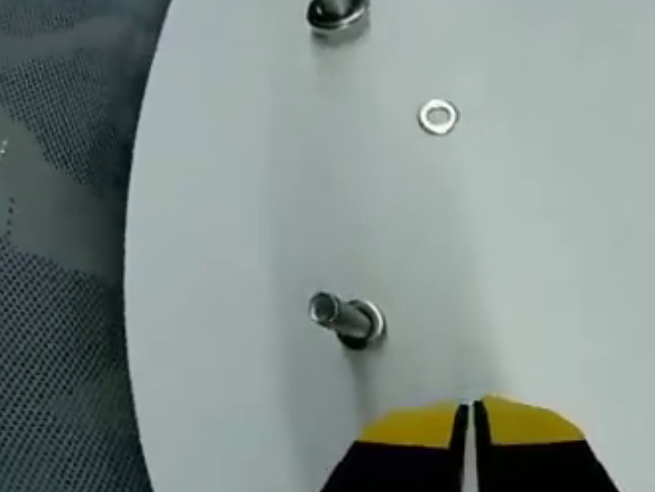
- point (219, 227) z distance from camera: 213 millimetres.
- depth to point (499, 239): 172 millimetres.
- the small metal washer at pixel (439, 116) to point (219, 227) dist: 125 millimetres.
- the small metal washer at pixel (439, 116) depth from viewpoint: 197 millimetres.
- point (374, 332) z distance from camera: 170 millimetres.
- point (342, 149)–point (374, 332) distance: 91 millimetres.
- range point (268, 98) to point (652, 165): 211 millimetres.
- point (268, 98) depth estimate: 229 millimetres.
